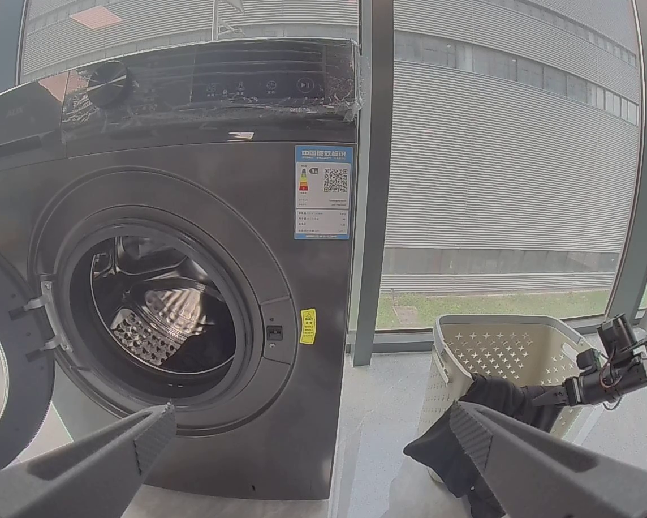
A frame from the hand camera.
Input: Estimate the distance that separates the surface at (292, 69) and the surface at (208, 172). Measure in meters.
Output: I get 0.151 meters.
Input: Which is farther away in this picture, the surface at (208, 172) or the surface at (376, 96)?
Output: It would be the surface at (376, 96).
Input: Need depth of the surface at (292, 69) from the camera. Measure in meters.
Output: Somewhere near 0.292 meters.
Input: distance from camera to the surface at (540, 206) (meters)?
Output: It's about 1.043 meters away.
